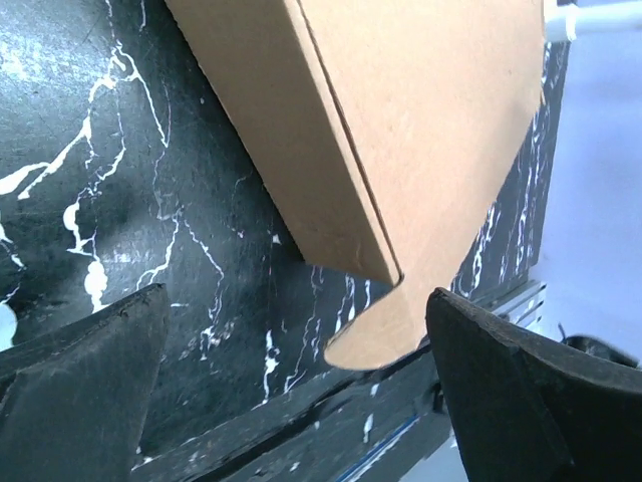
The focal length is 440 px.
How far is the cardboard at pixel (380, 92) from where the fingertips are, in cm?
Roughly 9.0 centimeters
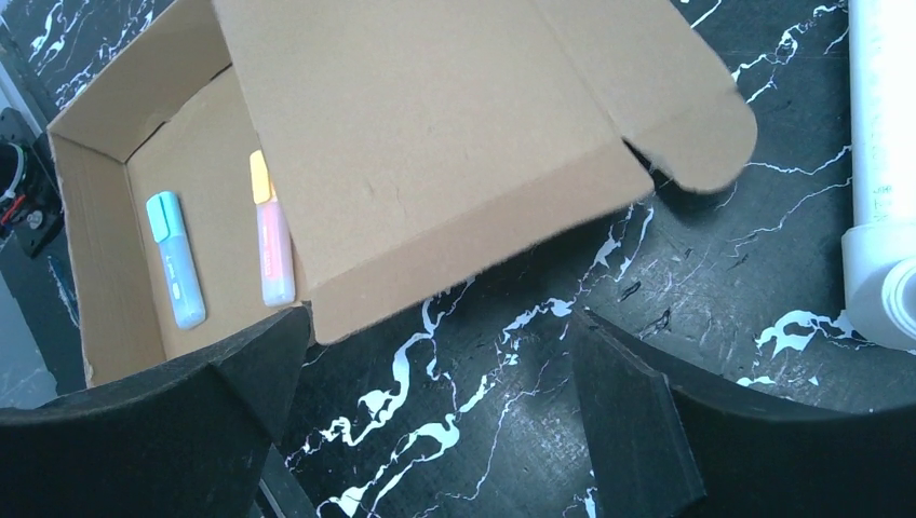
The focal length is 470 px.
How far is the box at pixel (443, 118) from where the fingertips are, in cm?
Roughly 15.1 centimeters
